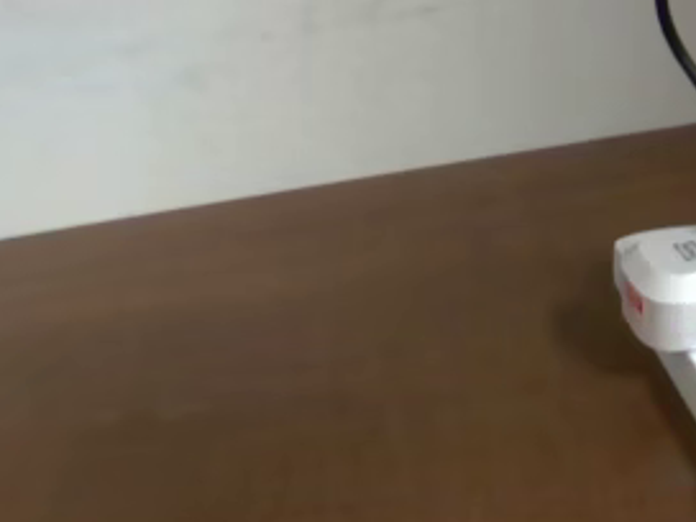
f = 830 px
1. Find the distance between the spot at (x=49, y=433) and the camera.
16.0 inches
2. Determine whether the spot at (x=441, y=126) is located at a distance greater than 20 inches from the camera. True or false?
true
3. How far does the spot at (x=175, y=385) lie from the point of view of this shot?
16.9 inches
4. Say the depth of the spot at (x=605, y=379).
15.3 inches
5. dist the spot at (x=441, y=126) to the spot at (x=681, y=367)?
11.8 inches
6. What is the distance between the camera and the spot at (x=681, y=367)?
14.3 inches
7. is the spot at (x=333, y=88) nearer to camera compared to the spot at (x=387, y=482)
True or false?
false
